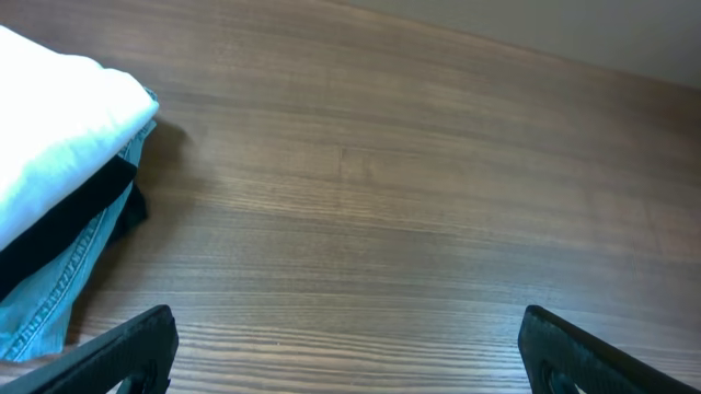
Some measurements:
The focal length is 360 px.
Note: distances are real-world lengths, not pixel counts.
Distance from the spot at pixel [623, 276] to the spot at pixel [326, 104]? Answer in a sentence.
The distance separating the spot at pixel [326, 104] and the spot at pixel [623, 276] is roughly 457 mm.
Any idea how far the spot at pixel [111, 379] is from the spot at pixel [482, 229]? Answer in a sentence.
The distance separating the spot at pixel [111, 379] and the spot at pixel [482, 229] is roughly 433 mm.
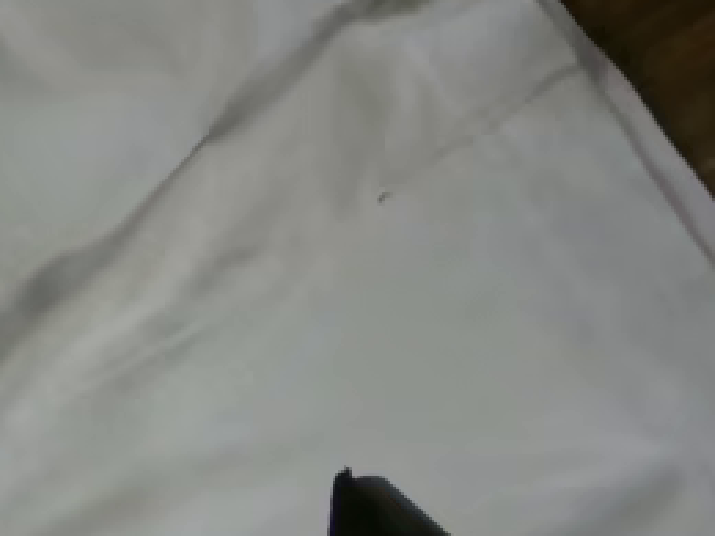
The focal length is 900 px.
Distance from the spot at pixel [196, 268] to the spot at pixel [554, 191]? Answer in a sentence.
The distance separating the spot at pixel [554, 191] and the spot at pixel [196, 268] is roughly 81 mm.
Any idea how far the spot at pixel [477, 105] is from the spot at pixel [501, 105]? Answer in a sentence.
The distance separating the spot at pixel [477, 105] and the spot at pixel [501, 105] is roughly 5 mm.
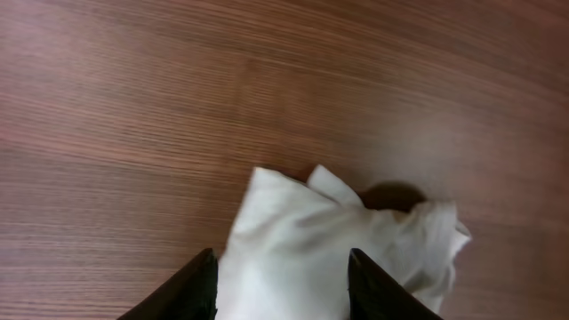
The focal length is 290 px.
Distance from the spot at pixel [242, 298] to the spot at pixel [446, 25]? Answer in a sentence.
The distance separating the spot at pixel [446, 25] and the spot at pixel [242, 298] is roughly 302 mm.
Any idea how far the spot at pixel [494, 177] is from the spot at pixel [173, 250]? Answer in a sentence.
The distance separating the spot at pixel [494, 177] and the spot at pixel [173, 250] is roughly 332 mm.
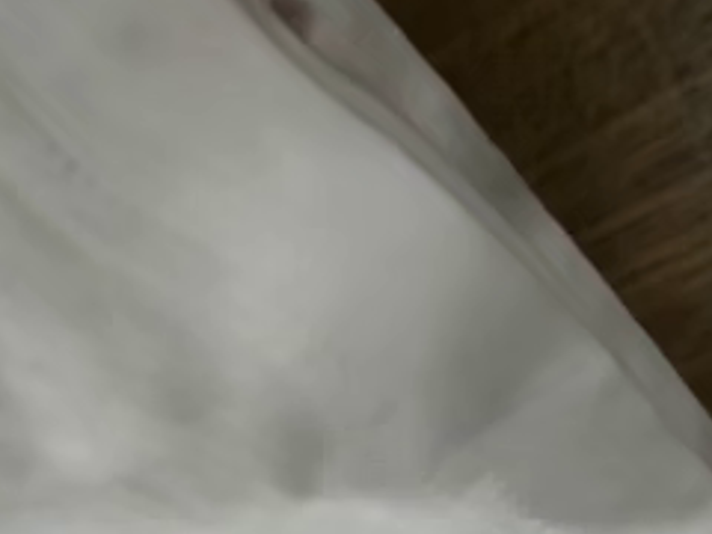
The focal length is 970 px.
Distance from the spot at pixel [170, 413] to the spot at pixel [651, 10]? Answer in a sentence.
The distance separating the spot at pixel [651, 10] and the spot at pixel [170, 413] is roughly 67 mm.
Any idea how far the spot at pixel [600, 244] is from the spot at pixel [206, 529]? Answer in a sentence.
The distance separating the spot at pixel [600, 244] and the spot at pixel [206, 529] is roughly 60 mm.
